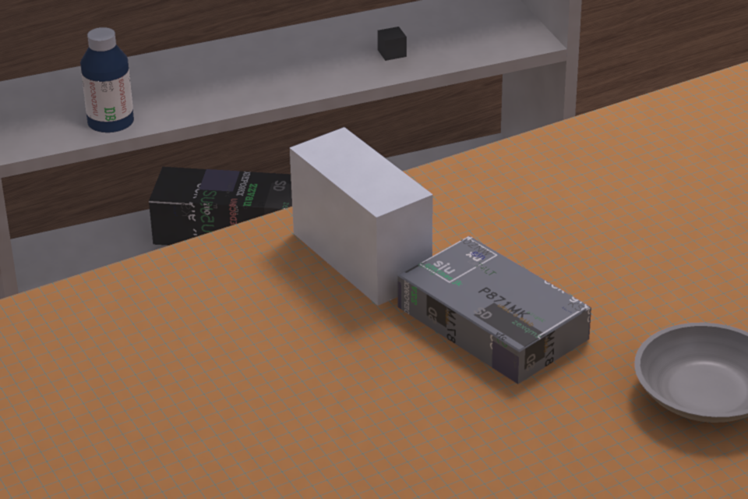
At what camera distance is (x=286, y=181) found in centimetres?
232.9

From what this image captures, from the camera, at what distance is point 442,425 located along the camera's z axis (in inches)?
39.17

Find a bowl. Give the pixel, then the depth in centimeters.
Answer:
(696, 370), 102.2 centimeters

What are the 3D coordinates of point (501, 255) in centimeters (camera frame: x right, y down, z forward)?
(7.2, 0.3, 107.8)

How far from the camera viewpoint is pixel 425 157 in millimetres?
2491

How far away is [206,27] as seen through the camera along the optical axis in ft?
9.252

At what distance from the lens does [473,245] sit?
1.086 metres

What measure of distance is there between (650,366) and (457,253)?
0.439 feet

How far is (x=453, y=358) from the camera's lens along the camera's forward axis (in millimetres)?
1040

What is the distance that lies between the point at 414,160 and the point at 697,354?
1472 millimetres

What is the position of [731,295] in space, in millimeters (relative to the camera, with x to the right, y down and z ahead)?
(204, 27, 1083)

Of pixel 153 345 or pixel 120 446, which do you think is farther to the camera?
pixel 153 345

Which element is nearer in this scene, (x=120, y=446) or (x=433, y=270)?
(x=120, y=446)

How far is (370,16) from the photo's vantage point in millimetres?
2344

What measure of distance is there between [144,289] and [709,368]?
325 millimetres

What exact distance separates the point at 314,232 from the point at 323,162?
0.156 feet

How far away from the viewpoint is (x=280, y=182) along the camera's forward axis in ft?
7.637

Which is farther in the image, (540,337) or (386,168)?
(386,168)
